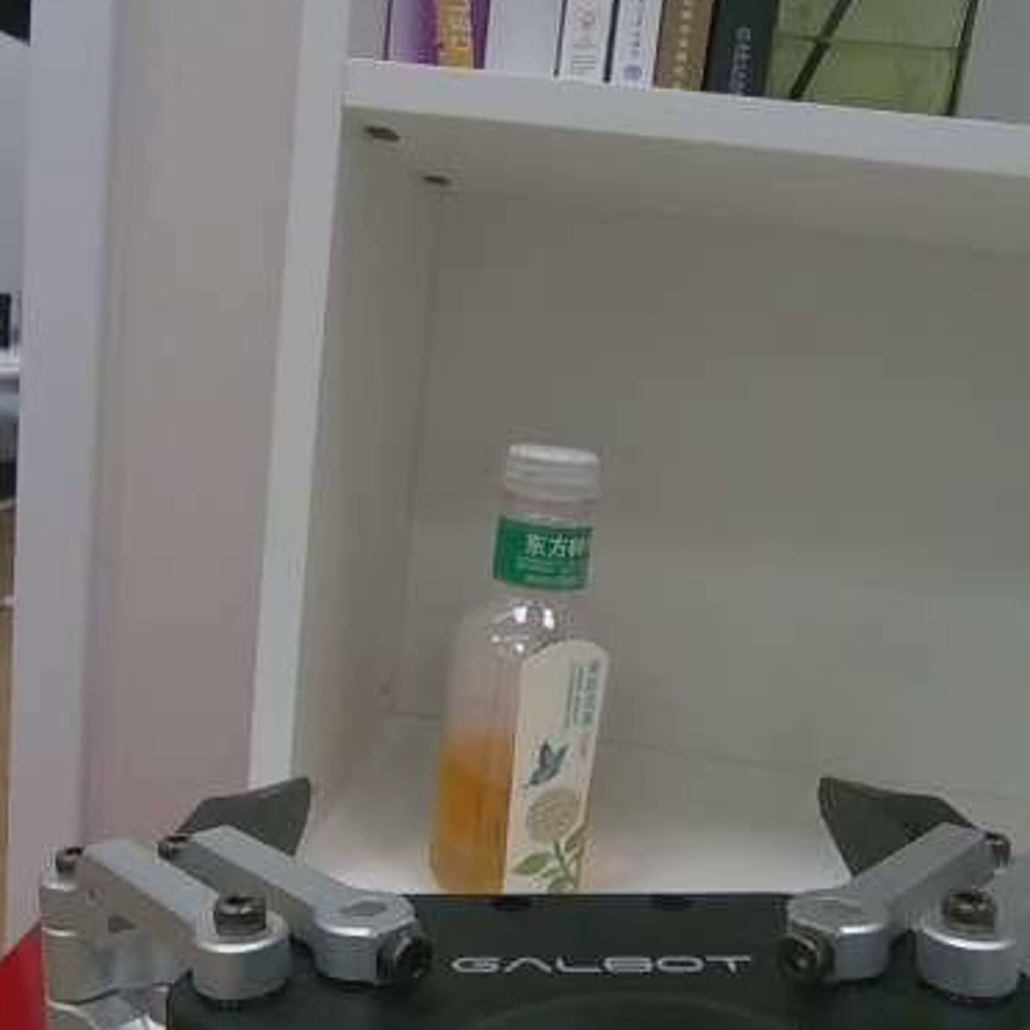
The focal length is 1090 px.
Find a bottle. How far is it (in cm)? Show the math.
Location: (527, 671)
Endpoints: (451, 663), (605, 680)
Size in pixels = sqrt((605 - 451)^2 + (680 - 663)^2) = 155 px
Physical size: about 6.7 cm
Distance from the camera = focal length * physical size / size in pixels = 1090 * 6.7 / 155 = 47.1 cm
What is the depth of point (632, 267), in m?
0.640
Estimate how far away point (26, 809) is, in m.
0.756
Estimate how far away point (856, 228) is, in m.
0.577
